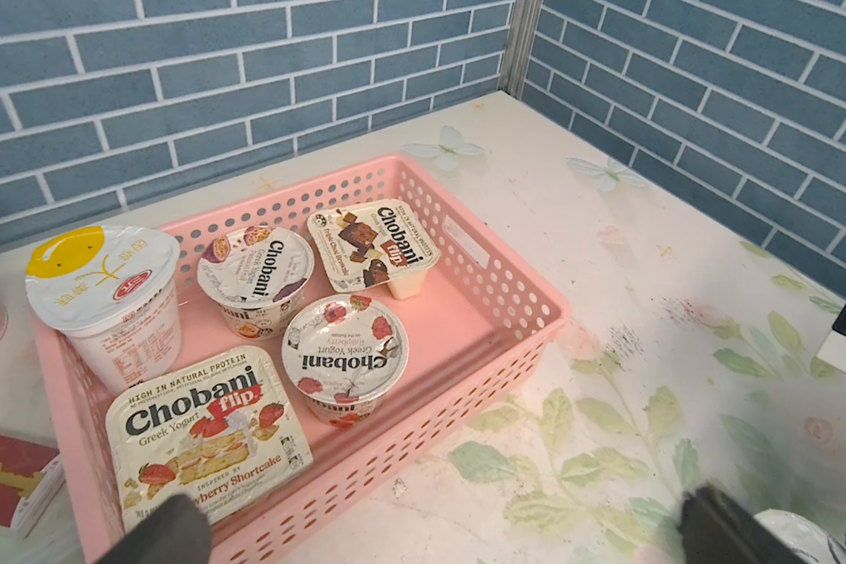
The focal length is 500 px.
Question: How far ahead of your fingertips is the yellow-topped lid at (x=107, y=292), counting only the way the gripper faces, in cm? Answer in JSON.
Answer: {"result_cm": 21.4}

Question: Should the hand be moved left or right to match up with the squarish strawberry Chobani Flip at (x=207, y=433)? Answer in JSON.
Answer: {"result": "left"}

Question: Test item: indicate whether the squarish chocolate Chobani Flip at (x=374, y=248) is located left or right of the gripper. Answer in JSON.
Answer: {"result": "left"}

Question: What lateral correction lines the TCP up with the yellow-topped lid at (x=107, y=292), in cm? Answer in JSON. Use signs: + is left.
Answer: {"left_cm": 22.4}

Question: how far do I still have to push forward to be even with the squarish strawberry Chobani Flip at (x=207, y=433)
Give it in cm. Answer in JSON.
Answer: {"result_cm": 17.1}

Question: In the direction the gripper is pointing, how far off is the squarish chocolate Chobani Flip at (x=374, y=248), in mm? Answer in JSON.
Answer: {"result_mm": 342}

